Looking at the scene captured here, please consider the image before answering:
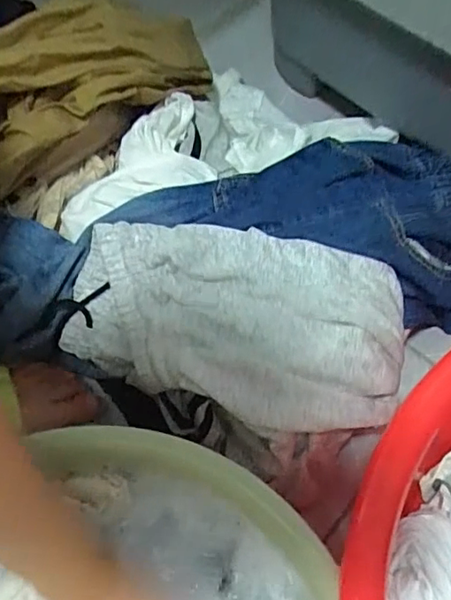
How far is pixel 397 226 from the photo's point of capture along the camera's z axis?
0.498 metres

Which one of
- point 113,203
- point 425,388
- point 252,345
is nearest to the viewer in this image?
point 425,388

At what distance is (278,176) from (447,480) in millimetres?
321

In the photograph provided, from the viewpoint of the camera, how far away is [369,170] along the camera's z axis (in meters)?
0.554

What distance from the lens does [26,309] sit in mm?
523

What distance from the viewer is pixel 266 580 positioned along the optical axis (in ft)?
1.273

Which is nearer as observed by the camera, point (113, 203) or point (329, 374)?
point (329, 374)

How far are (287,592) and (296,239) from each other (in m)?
0.277

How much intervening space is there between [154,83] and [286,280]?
229mm

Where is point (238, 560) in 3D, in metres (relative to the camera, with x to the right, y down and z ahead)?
(0.009, 0.187, 0.396)

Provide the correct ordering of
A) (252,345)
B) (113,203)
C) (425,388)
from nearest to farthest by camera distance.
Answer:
(425,388) < (252,345) < (113,203)

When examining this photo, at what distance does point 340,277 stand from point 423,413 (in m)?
0.136

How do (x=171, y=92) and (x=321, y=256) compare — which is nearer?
(x=321, y=256)

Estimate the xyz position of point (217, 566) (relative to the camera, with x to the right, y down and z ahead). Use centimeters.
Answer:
(-0.5, 19.2, 39.8)

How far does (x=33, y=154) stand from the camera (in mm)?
519

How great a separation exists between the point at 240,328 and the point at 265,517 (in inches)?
5.64

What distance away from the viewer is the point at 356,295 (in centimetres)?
46.8

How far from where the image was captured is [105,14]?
51.7 centimetres

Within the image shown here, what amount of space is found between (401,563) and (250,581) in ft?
0.409

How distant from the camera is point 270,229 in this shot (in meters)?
0.486

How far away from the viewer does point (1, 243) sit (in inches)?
20.31

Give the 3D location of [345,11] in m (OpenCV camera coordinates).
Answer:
(0.109, -0.262, 0.515)
